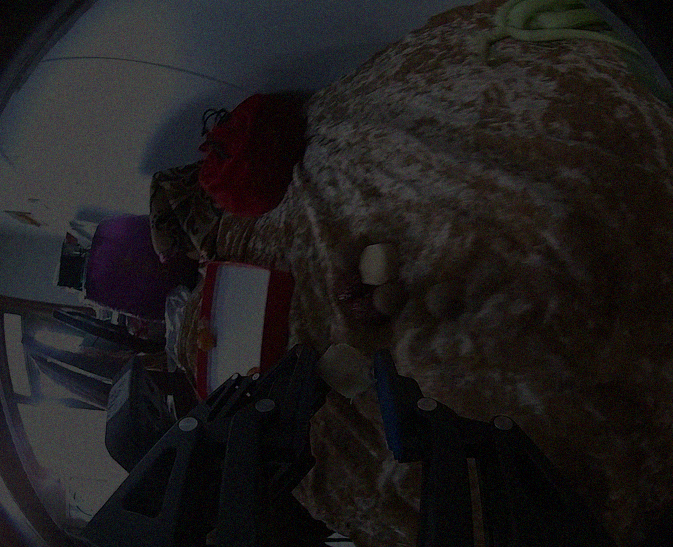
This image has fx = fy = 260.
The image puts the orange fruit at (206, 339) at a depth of 41.2 centimeters.
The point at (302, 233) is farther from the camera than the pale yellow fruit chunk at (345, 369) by 14.4 centimeters.
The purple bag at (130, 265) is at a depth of 45.8 centimeters.
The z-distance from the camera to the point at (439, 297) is 14.3 centimeters.
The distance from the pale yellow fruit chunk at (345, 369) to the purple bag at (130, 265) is 61.6 centimeters.
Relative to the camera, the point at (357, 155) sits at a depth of 20.6 centimeters.
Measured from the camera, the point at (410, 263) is 17.1 centimeters away.
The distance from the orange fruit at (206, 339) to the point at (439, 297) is 41.1 centimeters.
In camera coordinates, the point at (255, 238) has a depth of 34.7 centimeters.
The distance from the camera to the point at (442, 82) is 14.1 centimeters.
